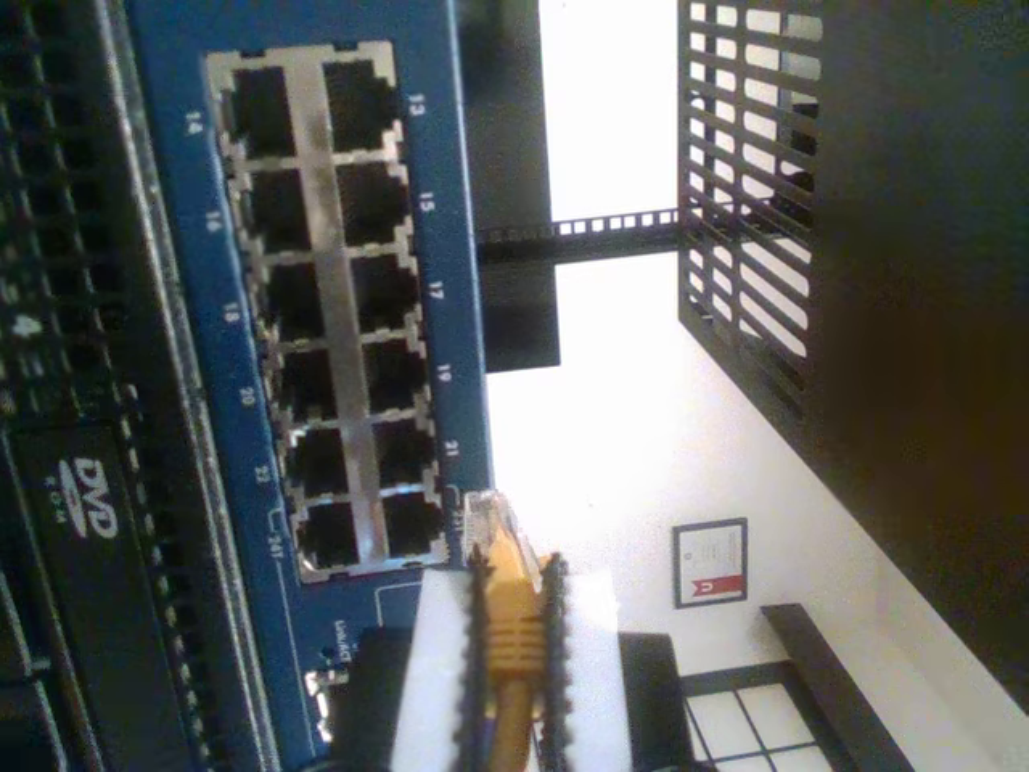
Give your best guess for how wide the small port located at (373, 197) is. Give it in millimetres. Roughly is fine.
10 millimeters
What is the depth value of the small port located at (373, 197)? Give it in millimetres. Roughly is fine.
148 millimeters
